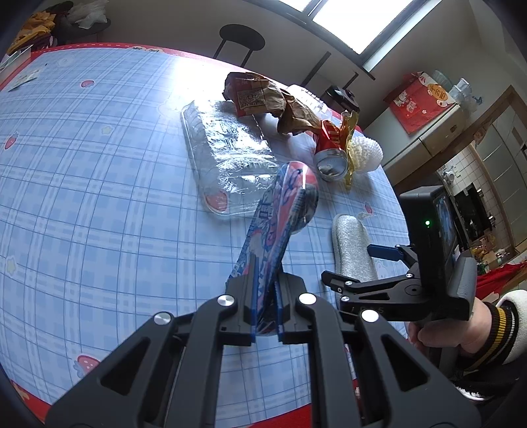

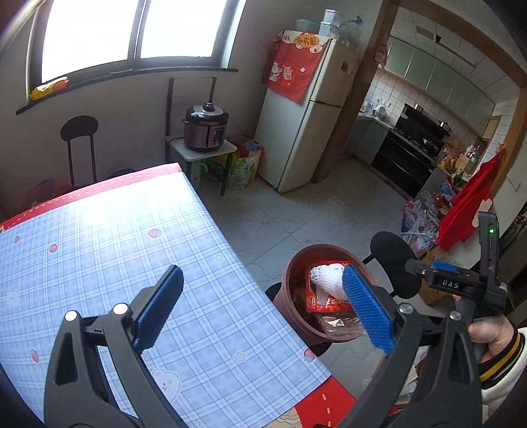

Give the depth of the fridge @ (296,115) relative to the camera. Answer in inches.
54.1
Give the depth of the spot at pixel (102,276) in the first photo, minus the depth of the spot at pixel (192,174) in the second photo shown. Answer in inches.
-50.1
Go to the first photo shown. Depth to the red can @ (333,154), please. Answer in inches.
11.0
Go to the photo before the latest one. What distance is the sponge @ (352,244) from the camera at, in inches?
9.8
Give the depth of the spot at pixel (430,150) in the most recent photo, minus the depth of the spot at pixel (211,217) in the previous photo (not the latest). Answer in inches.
79.3
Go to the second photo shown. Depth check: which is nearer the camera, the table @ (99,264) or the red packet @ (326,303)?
table
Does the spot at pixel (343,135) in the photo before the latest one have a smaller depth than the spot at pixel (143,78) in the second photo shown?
yep
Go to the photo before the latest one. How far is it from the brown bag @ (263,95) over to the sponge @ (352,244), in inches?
9.4
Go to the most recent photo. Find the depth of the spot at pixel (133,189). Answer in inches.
17.5
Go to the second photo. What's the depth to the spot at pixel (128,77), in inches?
31.0
